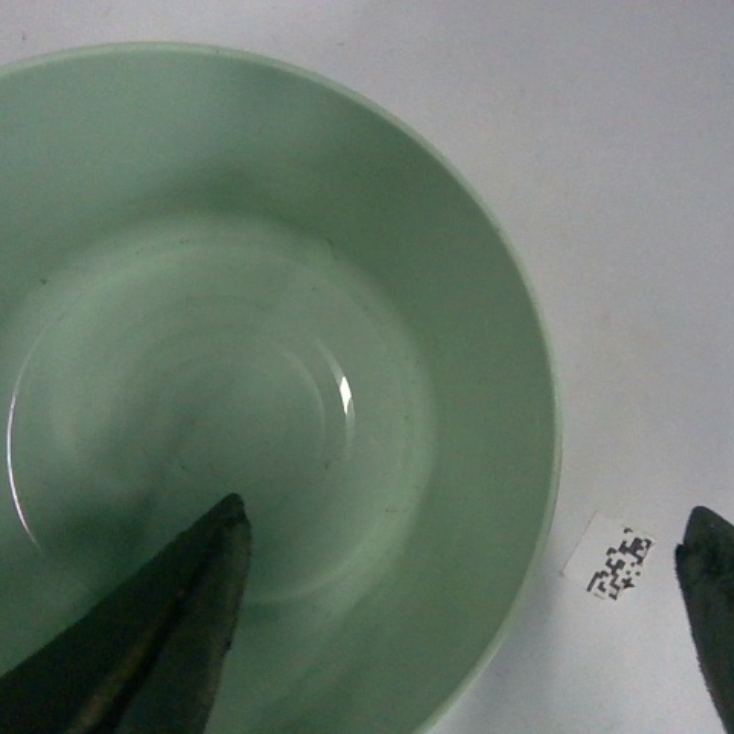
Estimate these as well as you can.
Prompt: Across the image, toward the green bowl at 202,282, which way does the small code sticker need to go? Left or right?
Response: Left.

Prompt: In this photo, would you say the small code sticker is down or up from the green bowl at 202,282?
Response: Down.

